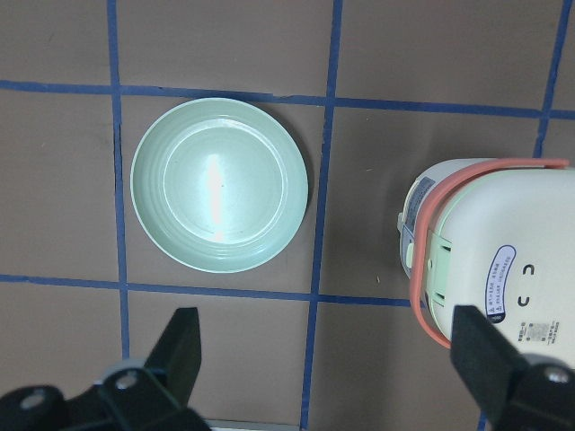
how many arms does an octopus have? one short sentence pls An octopus has eight arms.
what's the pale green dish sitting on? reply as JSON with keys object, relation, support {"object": "pale green dish", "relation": "on", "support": "grey surface with blue grid lines"}
Roughly how far is the spot located at x=485, y=260 from the spot at pixel x=386, y=255 in the actual scene in m? 0.193 metres
how far away is the spot at pixel x=386, y=255 from the camera in this shot
I need it in m. 0.502 metres
Using depth, how far is the spot at pixel x=163, y=101 from the spot at pixel x=101, y=116 in m? 0.076 metres
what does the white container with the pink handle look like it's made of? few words mostly hard plastic
Who's farther from the camera here, the spot at pixel x=163, y=101 or the spot located at x=485, y=260? The spot at pixel x=163, y=101
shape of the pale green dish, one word round
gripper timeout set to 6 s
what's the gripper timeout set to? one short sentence The gripper timeout is 6 s.
